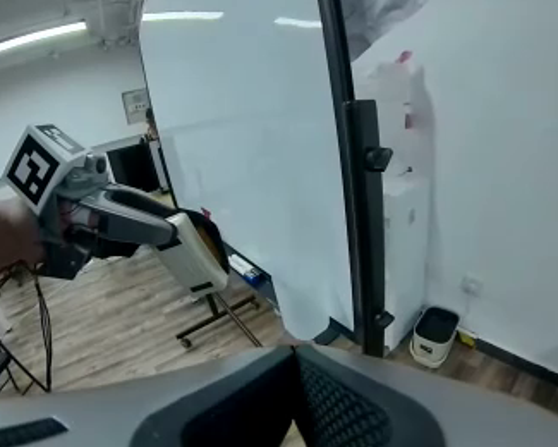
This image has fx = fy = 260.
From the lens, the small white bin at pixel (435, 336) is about 40.1 inches away.
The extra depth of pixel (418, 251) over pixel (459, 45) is 15.2 inches.
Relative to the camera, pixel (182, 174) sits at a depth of 38.6 inches.
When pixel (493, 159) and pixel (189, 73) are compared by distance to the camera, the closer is pixel (189, 73).
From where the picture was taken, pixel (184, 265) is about 11.4 inches away.
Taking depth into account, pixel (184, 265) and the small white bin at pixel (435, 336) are 47.1 inches apart.
